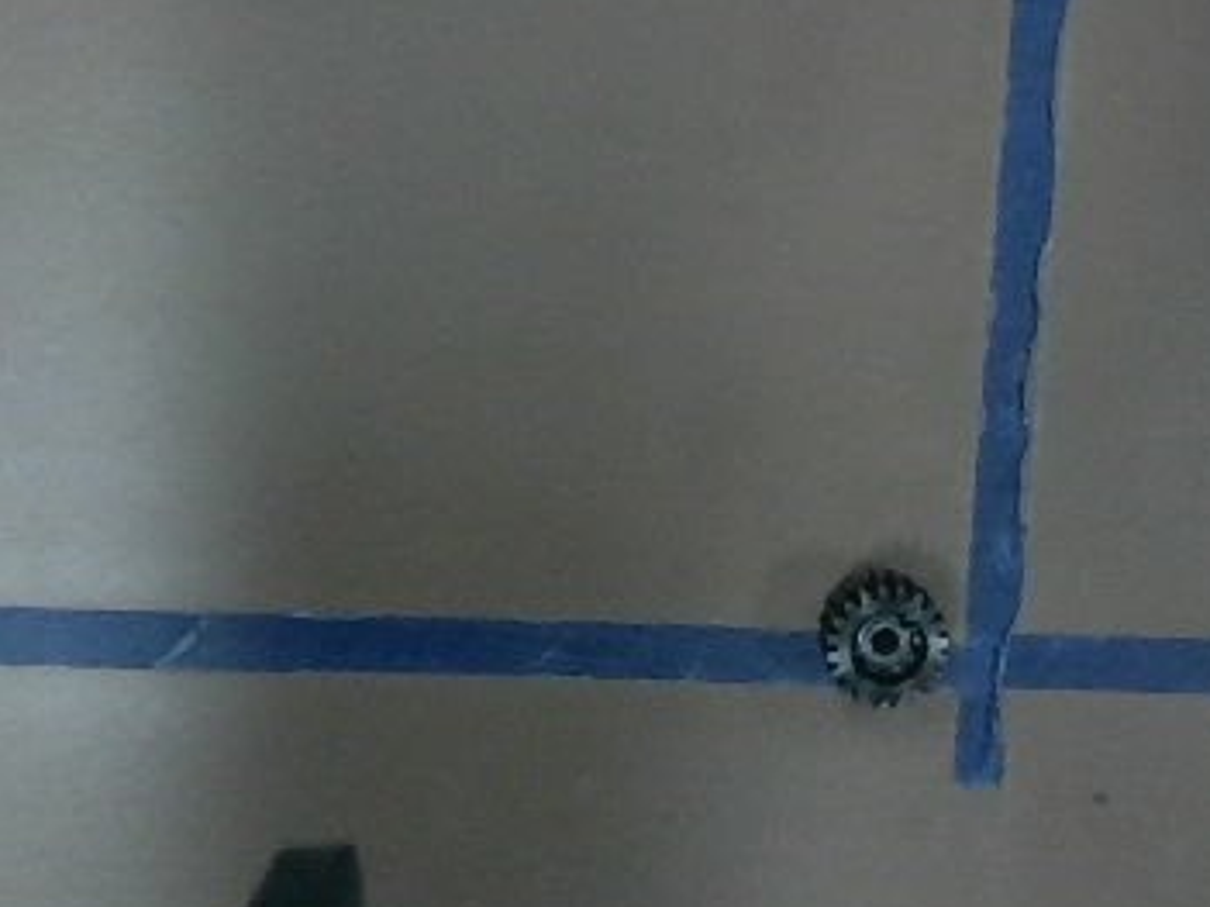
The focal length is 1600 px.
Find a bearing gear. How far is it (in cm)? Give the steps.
Position in the image: (887, 639)
Edge pixels: (855, 574), (908, 694)
Apparent span = sqrt((908 - 855)^2 + (694 - 574)^2) = 131 px
True span ≈ 2.2 cm
Depth = focal length * true span / apparent span = 1600 * 2.2 / 131 = 26.9 cm
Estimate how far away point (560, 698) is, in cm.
27.8
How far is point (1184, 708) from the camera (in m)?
0.29
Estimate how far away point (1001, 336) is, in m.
0.28
